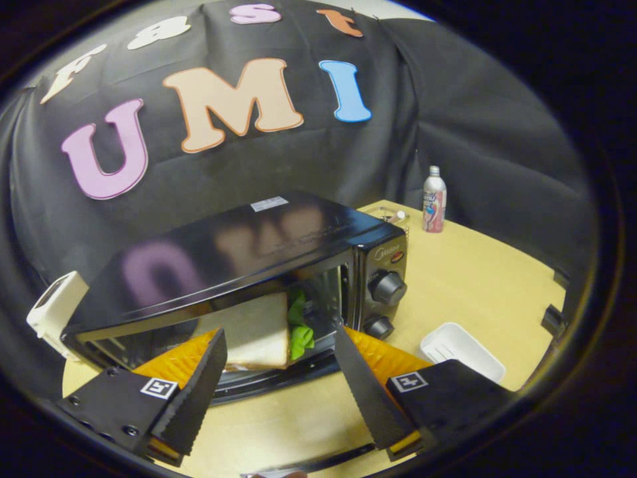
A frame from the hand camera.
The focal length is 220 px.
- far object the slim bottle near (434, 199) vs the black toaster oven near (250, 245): The slim bottle
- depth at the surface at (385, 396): 61 mm
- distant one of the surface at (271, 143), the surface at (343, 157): The surface at (343, 157)
